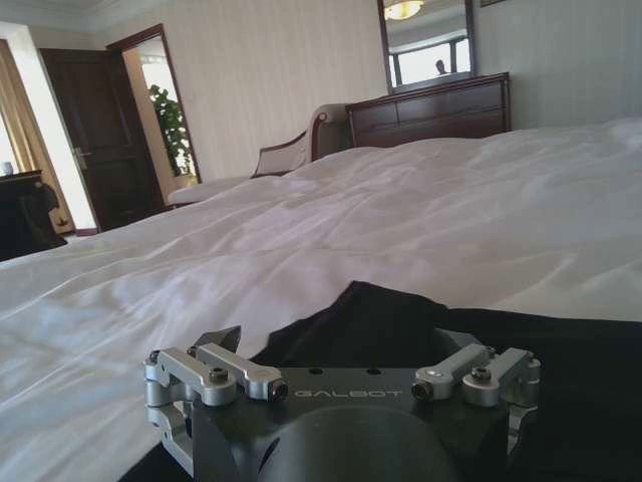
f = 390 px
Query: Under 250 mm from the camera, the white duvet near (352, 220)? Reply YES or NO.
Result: NO
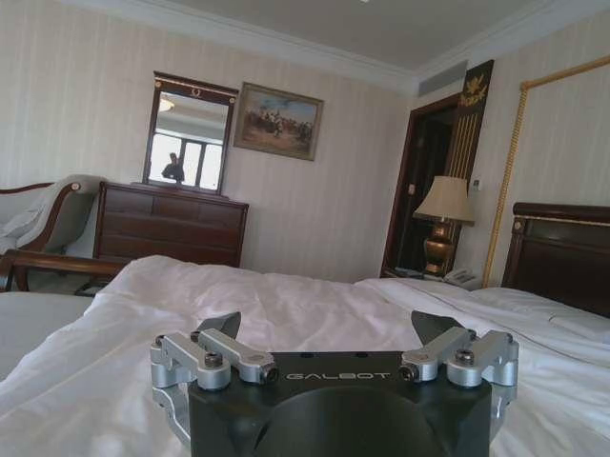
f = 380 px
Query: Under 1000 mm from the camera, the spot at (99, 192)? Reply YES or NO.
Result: NO
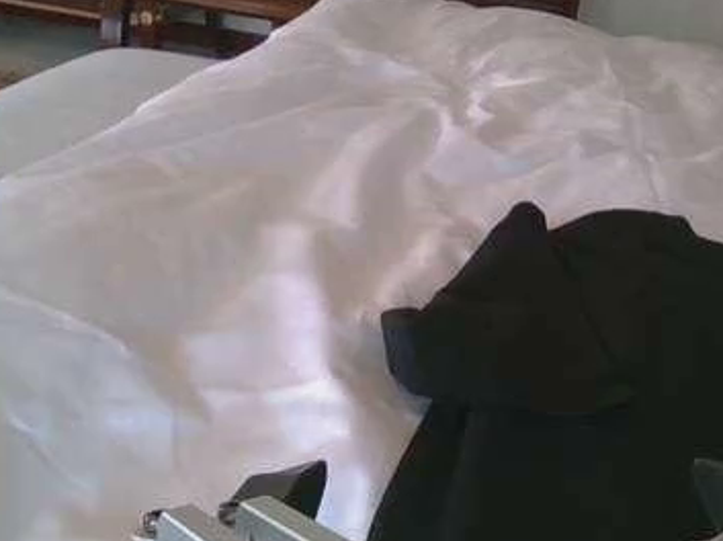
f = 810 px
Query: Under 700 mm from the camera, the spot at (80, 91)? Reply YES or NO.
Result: NO
